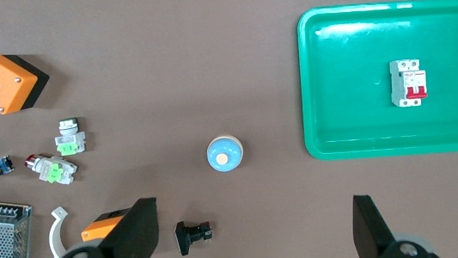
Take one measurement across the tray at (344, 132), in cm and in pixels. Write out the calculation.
Real span ≈ 26.5 cm
Edge pixels: (394, 1), (404, 155)
Span in pixels = √((404 - 394)² + (155 - 1)²) = 154 px
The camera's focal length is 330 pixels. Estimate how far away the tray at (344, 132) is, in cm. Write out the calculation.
Depth = focal length · real span / span in pixels = 330 · 26.5 / 154 = 56.8 cm
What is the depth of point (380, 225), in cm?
12.0
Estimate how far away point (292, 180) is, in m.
0.615
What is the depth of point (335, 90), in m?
0.598
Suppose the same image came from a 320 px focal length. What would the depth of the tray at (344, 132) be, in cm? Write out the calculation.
Depth = focal length · real span / span in pixels = 320 · 26.5 / 154 = 55.1 cm
